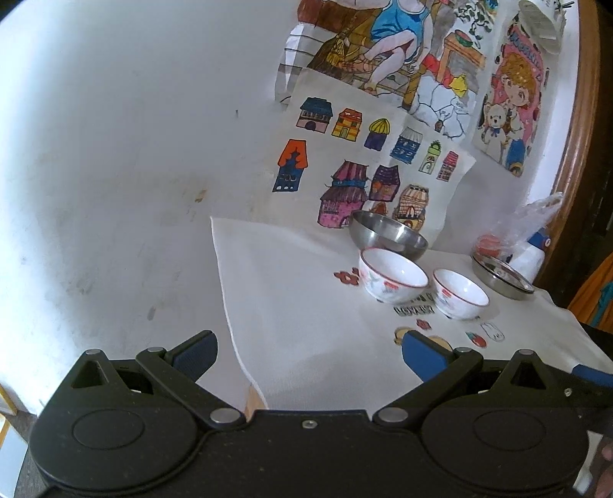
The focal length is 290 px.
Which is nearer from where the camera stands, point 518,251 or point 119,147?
point 119,147

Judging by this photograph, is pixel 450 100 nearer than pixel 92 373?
No

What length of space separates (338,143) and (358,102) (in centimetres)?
7.2

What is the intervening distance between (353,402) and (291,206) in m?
0.315

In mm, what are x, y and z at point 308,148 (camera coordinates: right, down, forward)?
(-2, -169, 392)

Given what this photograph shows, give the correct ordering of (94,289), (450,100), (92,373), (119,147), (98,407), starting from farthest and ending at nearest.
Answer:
(450,100)
(94,289)
(119,147)
(92,373)
(98,407)

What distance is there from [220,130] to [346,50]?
0.215 m

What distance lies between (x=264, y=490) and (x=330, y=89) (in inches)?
16.88

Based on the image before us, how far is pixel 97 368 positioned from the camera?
0.072 meters

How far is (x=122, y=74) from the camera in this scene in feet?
0.808

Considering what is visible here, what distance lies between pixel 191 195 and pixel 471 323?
42.5 centimetres

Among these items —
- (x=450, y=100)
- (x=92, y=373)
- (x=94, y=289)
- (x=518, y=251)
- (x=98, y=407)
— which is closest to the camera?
(x=98, y=407)

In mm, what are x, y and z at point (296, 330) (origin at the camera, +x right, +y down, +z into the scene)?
(-11, 57, 243)

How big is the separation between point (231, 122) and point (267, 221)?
0.160m

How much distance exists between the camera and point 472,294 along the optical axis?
0.361 m

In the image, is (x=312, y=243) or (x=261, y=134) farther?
(x=312, y=243)

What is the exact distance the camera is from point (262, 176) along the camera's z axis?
39.3 cm

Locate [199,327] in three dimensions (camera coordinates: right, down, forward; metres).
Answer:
(-0.201, 0.114, 0.489)

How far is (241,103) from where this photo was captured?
328 millimetres

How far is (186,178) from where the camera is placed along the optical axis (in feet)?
1.166

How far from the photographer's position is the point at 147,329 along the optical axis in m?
0.454

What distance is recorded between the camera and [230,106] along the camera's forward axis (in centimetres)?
32.5

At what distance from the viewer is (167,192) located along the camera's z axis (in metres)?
0.355
